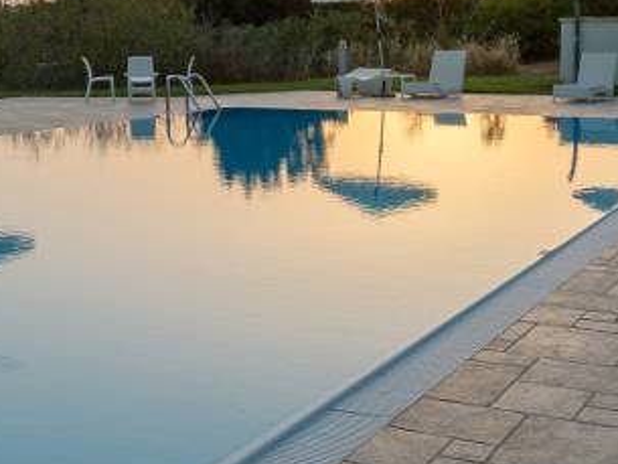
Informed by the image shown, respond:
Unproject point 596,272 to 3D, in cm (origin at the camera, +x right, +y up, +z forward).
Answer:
(153, -22, 507)

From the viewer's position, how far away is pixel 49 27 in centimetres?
2235

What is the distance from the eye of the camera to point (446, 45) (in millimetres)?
23486

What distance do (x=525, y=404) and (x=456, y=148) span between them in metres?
7.64

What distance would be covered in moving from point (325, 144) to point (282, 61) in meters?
12.6

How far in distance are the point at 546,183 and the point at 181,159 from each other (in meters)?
4.06

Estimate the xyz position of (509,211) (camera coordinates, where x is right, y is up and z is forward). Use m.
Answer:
(1.52, 0.15, 7.30)

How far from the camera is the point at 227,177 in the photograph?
9436 mm

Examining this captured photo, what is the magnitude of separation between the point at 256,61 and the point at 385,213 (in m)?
16.3

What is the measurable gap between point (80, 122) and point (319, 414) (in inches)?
445

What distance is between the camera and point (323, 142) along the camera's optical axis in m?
11.7

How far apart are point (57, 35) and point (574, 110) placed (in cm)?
1278

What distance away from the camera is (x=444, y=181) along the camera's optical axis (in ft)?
28.7

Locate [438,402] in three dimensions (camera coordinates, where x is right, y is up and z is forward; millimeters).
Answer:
(460, -596, 3447)

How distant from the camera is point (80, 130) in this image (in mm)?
13179

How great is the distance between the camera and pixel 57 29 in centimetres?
2236

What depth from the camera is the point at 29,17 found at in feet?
73.7

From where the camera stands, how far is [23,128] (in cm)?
1326
